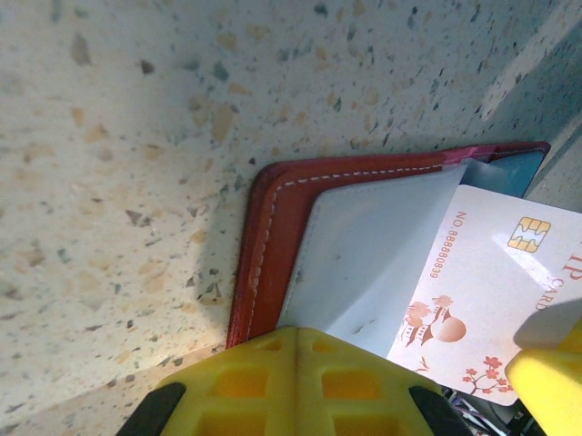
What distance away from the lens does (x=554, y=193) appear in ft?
0.842

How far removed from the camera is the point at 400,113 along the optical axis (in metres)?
0.081

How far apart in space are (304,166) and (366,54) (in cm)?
2.4

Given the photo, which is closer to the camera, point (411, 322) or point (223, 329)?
point (223, 329)

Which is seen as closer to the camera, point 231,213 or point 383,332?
point 231,213

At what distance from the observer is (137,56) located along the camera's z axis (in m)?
0.041

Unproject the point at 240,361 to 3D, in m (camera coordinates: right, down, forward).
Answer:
(-0.010, 0.029, 0.072)

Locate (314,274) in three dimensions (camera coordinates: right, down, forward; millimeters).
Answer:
(5, 13, 81)

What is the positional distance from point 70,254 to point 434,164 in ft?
0.274

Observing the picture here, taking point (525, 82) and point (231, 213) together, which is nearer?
point (231, 213)

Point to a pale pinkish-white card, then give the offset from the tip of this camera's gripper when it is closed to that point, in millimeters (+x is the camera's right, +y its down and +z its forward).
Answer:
[482,282], offset (63, -12, 25)

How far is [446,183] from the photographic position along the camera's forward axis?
0.328ft

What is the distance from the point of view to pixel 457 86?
0.092 metres

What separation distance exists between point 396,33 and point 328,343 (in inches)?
2.59

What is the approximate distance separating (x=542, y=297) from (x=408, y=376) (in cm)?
7.8

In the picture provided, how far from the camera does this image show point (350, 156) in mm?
75

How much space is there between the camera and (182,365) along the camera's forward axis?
0.076 m

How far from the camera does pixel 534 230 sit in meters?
0.107
